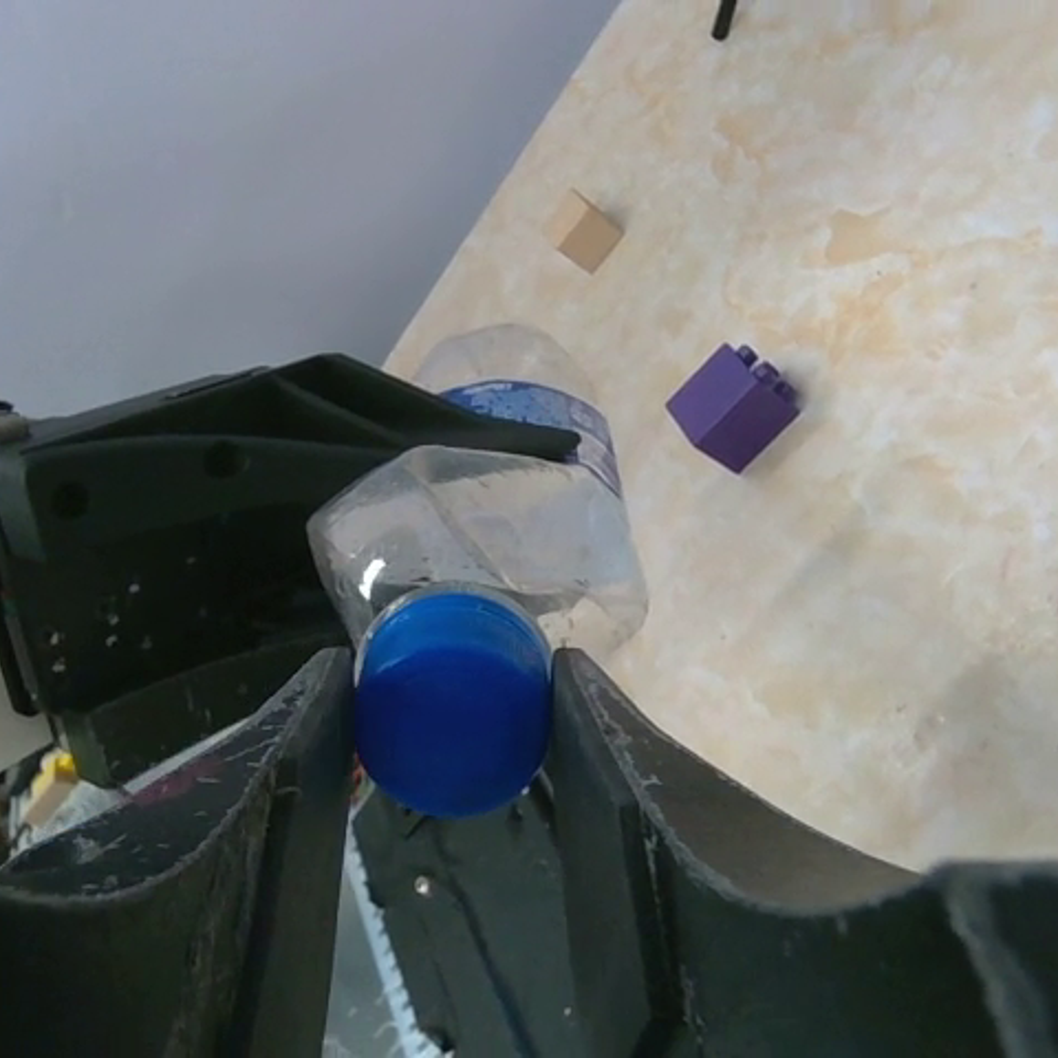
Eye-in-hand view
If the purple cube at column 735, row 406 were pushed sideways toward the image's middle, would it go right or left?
left
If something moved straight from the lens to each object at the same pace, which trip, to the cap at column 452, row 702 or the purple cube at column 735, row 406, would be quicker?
the cap
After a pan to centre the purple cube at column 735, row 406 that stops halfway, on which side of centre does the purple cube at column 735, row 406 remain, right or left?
right
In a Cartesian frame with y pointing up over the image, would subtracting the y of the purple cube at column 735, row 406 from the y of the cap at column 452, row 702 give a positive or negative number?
negative
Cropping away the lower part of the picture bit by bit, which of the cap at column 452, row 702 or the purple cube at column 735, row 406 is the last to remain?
the purple cube
